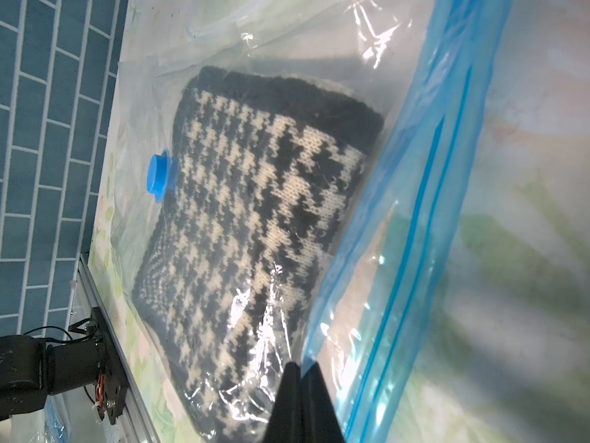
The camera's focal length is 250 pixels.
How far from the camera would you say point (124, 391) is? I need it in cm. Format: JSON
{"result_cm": 34.0}
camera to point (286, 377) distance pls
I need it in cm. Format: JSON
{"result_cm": 8.1}
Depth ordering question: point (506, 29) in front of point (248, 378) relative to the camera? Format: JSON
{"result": true}
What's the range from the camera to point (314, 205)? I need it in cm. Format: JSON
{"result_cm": 11.3}
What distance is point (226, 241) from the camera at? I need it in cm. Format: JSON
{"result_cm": 14.6}
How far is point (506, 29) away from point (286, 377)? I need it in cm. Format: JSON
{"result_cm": 15.2}
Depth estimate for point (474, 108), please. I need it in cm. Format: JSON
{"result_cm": 10.7}
